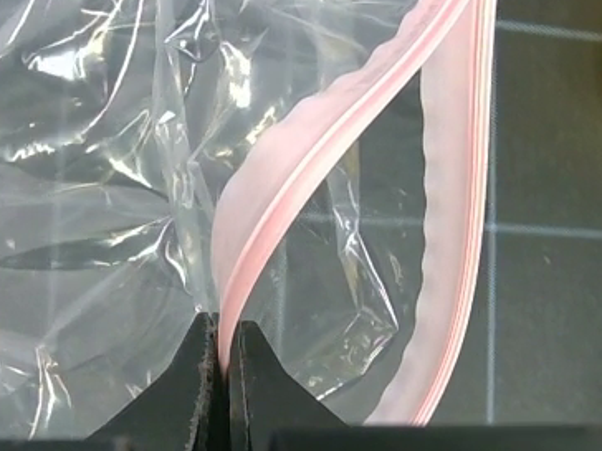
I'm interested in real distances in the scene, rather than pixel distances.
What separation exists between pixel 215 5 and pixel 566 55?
193mm

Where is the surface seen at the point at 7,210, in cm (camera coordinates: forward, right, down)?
(26.6, -12.5, -0.7)

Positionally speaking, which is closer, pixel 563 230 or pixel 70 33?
pixel 70 33

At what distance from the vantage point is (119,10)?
0.279 m

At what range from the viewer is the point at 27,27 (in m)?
0.270

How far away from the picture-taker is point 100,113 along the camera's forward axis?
278 millimetres

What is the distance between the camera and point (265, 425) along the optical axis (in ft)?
0.286

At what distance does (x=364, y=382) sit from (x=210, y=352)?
17.1 cm

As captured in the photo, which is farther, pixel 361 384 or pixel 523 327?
pixel 523 327

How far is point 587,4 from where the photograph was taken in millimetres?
370

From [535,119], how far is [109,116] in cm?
21.7

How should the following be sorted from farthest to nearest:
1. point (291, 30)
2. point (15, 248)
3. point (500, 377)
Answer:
point (500, 377), point (291, 30), point (15, 248)

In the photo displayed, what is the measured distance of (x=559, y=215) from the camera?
1.144ft

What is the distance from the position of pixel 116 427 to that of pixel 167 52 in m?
0.223

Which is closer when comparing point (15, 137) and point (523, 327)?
point (15, 137)

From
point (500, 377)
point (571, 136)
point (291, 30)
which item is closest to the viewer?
point (291, 30)

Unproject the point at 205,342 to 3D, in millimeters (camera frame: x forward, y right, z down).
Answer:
(131, -20, 24)

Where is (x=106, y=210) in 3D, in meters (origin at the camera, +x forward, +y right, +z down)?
(0.276, -0.084, -0.006)

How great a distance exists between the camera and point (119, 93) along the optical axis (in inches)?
10.98

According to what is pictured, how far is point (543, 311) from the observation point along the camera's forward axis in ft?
1.113

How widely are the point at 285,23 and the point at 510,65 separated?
132 millimetres

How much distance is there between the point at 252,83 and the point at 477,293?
0.152 meters

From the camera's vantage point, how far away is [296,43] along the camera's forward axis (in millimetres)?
289
